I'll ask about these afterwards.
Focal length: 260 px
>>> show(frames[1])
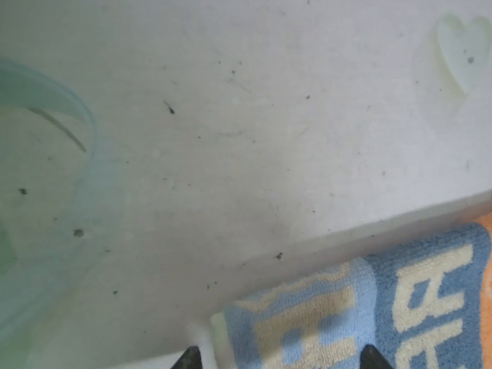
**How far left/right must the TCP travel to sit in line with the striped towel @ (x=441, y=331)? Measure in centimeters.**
Should be 8.1 centimeters right.

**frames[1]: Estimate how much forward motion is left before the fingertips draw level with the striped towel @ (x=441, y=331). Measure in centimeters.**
Roughly 3.0 centimeters ahead of the tips.

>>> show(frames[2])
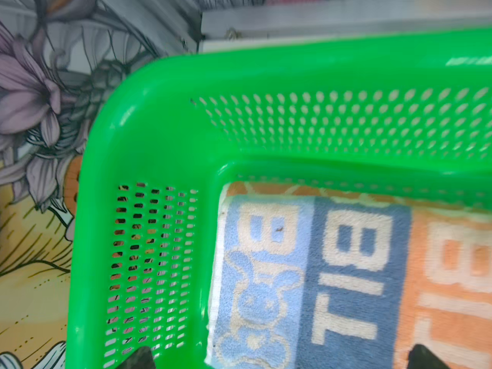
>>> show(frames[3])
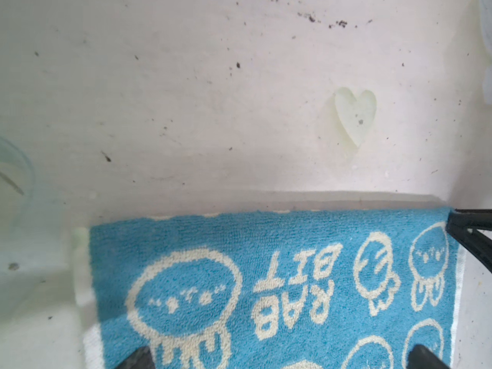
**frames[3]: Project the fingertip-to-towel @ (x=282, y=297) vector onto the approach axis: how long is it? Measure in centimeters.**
About 5.3 centimeters along the axis.

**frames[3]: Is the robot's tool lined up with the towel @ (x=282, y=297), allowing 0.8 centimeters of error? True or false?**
false

